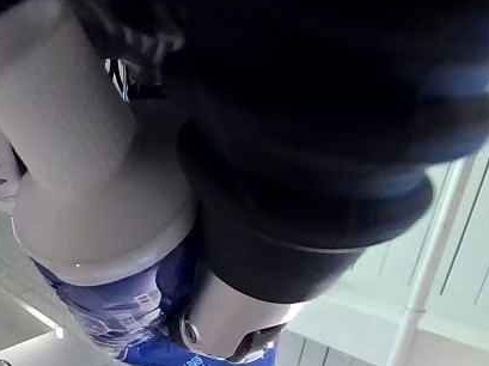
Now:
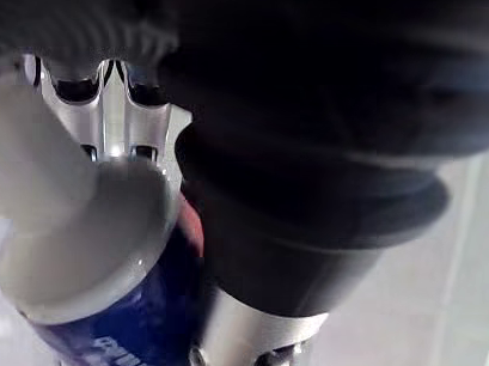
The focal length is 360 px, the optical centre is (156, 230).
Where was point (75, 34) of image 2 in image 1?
on the gripper
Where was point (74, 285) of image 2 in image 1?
moved
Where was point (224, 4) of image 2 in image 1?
on the gripper
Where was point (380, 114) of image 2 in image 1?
on the gripper
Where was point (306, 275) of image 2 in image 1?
on the gripper
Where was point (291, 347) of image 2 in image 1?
on the gripper
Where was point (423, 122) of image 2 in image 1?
on the gripper
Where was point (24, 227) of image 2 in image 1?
moved
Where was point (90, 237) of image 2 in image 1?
moved
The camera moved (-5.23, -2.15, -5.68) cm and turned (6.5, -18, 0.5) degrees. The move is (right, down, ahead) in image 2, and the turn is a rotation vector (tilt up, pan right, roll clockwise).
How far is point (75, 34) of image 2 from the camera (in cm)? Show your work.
In image 1: it moves with the camera, so can't triangulate
Depth by eye: about 6.7 cm
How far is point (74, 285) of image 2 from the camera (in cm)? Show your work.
In image 1: it moved, so can't triangulate
Depth by eye: about 8.3 cm
